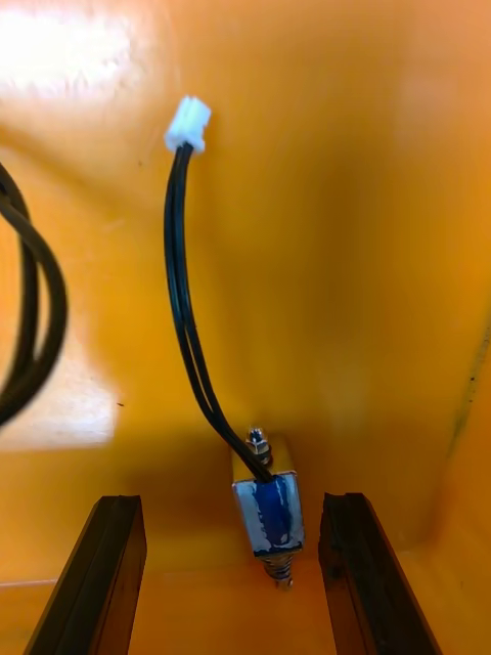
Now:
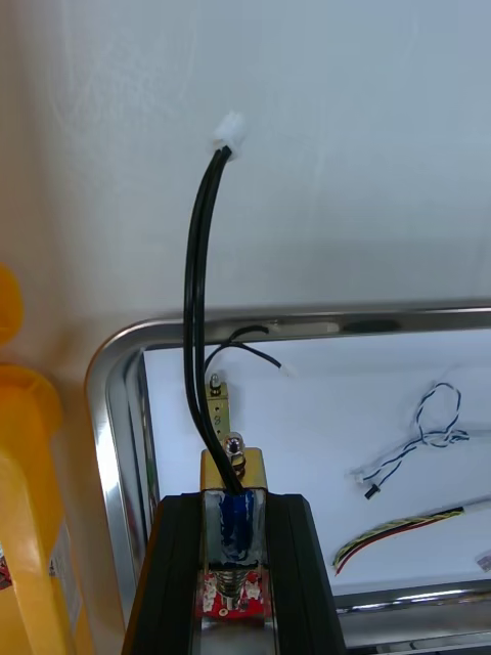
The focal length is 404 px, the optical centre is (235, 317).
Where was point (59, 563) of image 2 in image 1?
out of view
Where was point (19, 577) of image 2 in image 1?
out of view
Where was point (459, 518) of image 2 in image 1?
out of view
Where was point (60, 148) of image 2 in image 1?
out of view
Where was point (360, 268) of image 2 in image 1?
out of view
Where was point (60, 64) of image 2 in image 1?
out of view
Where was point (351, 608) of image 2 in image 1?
out of view
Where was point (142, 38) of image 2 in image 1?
out of view
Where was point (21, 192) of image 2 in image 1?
out of view
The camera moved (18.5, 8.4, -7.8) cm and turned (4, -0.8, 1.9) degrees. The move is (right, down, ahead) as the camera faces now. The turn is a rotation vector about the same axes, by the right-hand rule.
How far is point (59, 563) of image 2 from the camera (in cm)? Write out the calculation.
Match in image 1: out of view, so can't triangulate
Depth ≈ 19.2 cm
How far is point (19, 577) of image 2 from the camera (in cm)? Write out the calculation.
Match in image 1: out of view, so can't triangulate
Depth ≈ 17.4 cm
